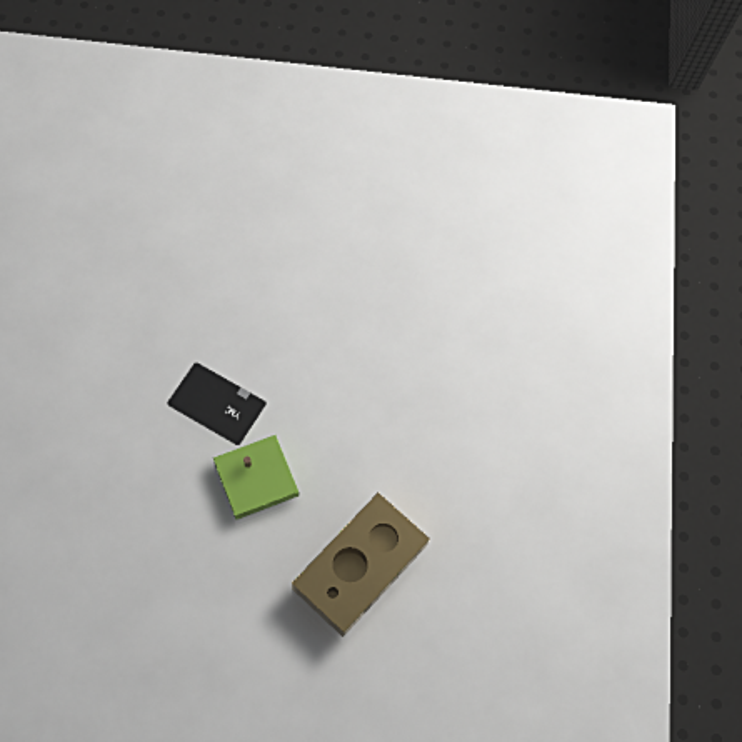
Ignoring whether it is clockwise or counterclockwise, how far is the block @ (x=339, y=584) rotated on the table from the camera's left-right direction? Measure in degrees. 48
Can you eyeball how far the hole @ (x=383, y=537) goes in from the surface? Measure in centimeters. 1.0
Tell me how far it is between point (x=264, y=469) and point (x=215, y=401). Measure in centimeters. 9.2
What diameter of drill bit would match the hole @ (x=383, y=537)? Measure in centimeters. 2.7
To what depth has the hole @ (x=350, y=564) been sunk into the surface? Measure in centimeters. 2.2
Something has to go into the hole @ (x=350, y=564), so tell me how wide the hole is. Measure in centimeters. 3.3
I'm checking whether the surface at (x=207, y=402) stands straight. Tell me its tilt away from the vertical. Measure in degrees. 90
